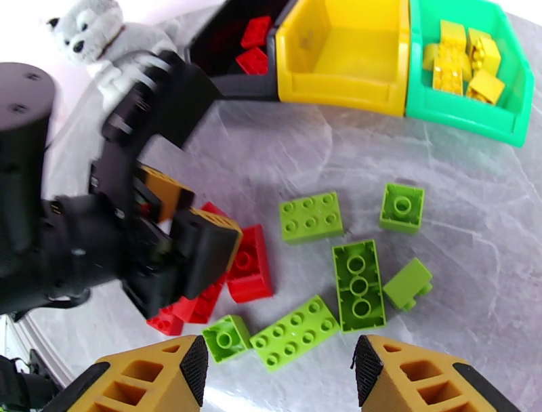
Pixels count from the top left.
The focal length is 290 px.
Question: Is the gripper more to the left than the small red studded plastic brick at (258, 26) is? Return a boolean.
Answer: false

Question: How should the jaws travel relative to themselves to get to the plush husky at (93, 36)? In centimetres, please.
Answer: 24.8 left, 16.7 up and 27.4 forward

Question: What movement along the gripper's own three axes takes its tips to the black open-topped plastic bin at (215, 47)? In centimetres, please.
Answer: 8.2 left, 12.0 up and 31.2 forward

Question: Determine, in the wrist camera frame, whether the TCP must shift up or down to point straight at the small red studded plastic brick at (258, 26).
Answer: up

Question: how far ahead of the gripper tips is the small red studded plastic brick at (258, 26) along its axis
In centimetres, please. Leave out the unit.
Answer: 35.5

